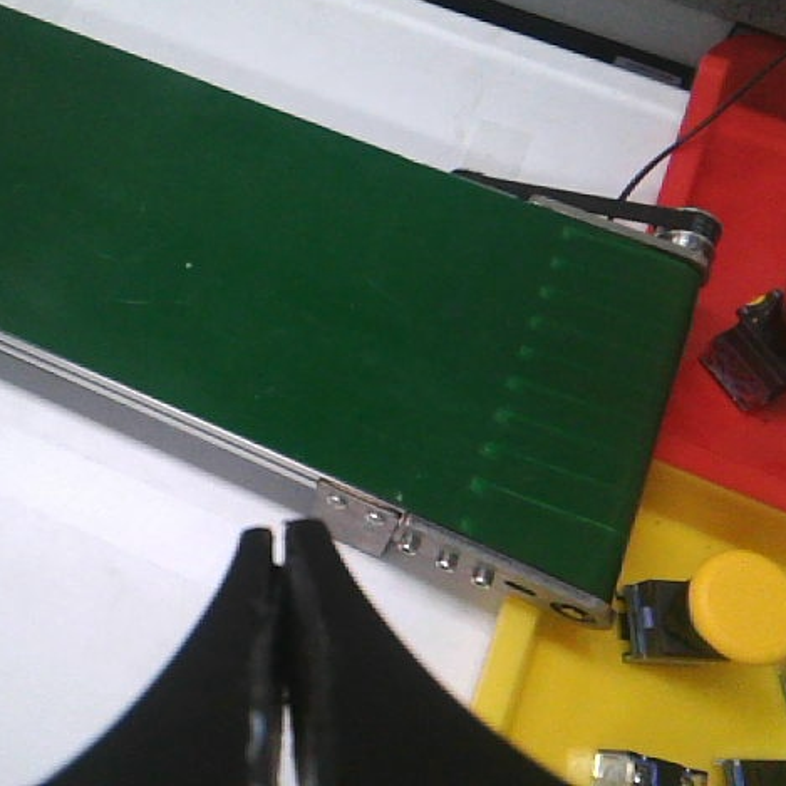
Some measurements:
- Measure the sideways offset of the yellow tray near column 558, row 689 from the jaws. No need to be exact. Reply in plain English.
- Lining my fingers up with the yellow tray near column 558, row 689 takes a sideways move of 11cm right.
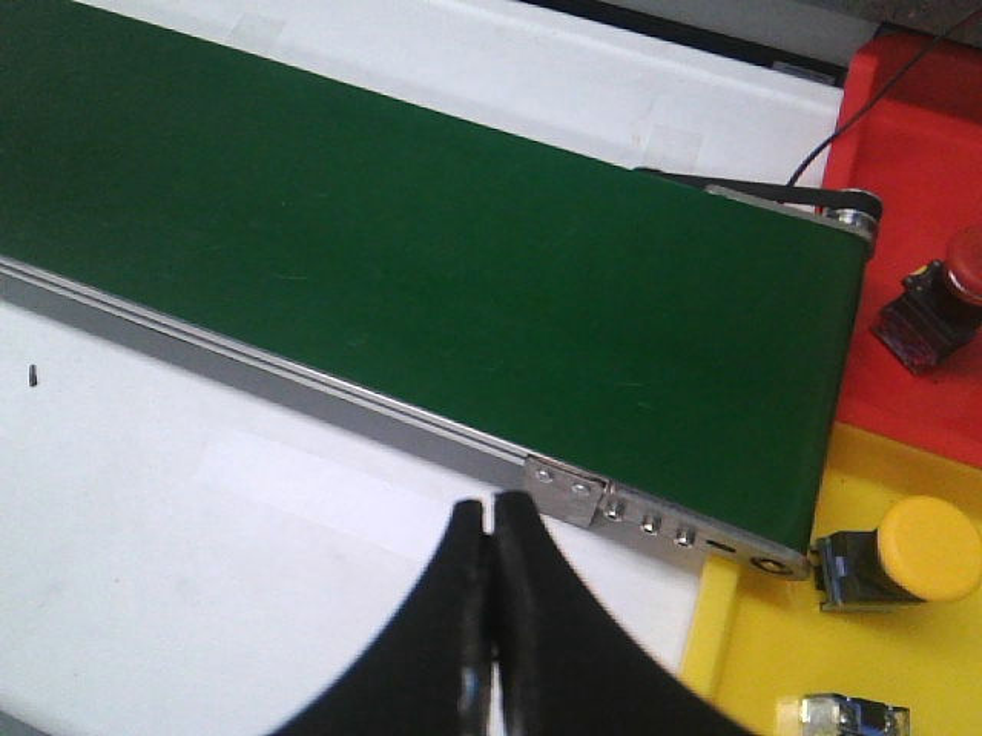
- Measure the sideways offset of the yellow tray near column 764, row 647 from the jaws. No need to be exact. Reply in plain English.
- Lining my fingers up with the yellow tray near column 764, row 647 takes a sideways move of 12cm right.
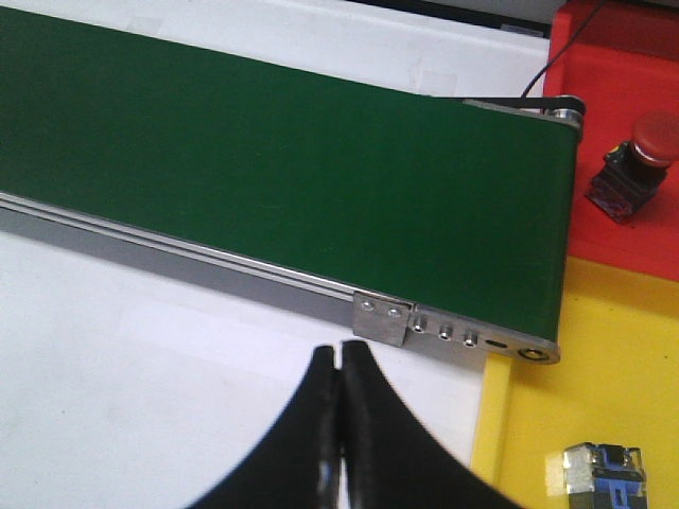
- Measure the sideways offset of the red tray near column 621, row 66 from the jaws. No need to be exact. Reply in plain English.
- Lining my fingers up with the red tray near column 621, row 66 takes a sideways move of 24cm right.
